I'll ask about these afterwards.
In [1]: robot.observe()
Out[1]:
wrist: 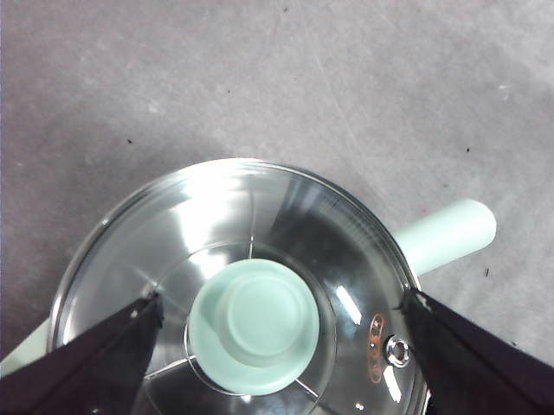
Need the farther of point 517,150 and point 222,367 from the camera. Point 517,150.
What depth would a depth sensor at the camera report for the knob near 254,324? 128 mm.
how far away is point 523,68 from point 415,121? 168 mm.
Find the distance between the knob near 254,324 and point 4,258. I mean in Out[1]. 259 mm.
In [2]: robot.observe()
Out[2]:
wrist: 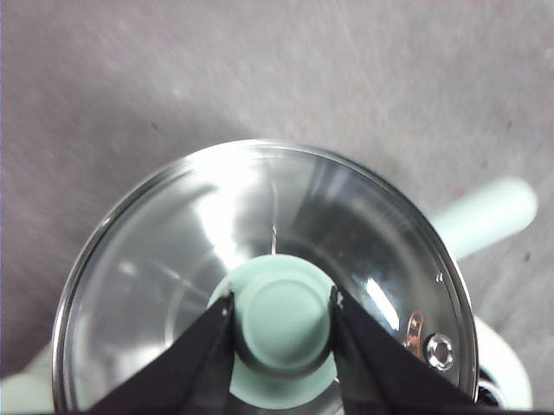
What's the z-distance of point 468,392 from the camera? 147 mm.
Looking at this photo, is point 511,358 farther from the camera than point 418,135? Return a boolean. False
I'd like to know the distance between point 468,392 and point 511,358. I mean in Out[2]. 137 mm.
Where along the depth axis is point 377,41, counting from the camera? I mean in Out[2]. 388 mm.
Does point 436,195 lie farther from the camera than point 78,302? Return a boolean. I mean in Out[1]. True
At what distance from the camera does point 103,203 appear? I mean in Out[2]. 317 mm.
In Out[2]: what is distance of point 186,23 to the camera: 373 mm.
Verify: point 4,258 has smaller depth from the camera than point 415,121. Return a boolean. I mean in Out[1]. True
